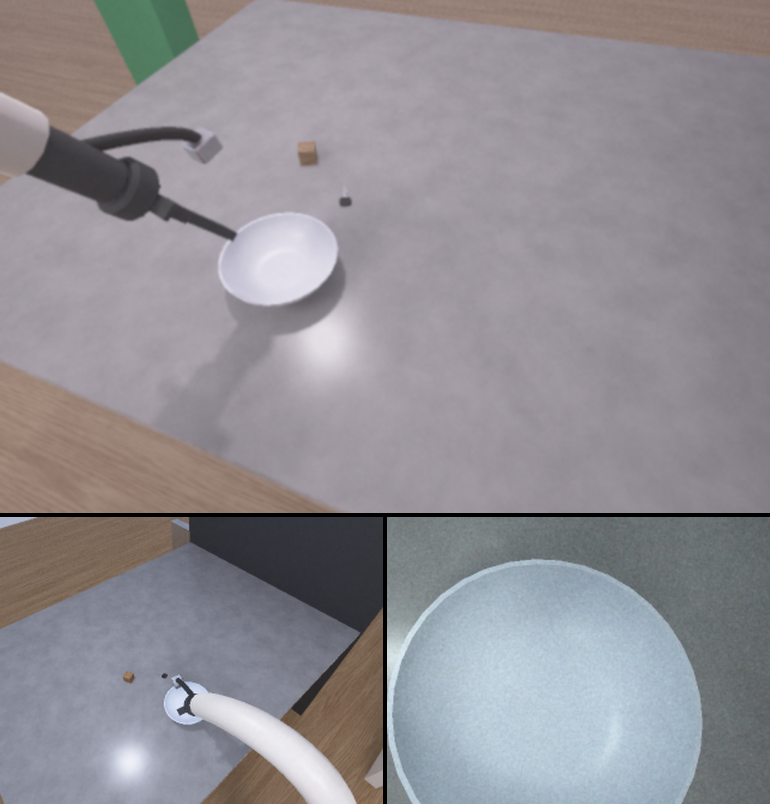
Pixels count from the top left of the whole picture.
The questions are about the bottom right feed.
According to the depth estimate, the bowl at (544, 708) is 8.4 inches from the camera.
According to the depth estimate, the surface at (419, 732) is 6.6 inches from the camera.
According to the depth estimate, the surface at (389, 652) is 7.6 inches from the camera.
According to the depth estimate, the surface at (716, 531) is 11.5 inches from the camera.
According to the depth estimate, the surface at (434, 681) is 7.2 inches from the camera.
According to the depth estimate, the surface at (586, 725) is 8.6 inches from the camera.
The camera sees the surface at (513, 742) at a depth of 7.9 inches.
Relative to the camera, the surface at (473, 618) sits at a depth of 7.7 inches.
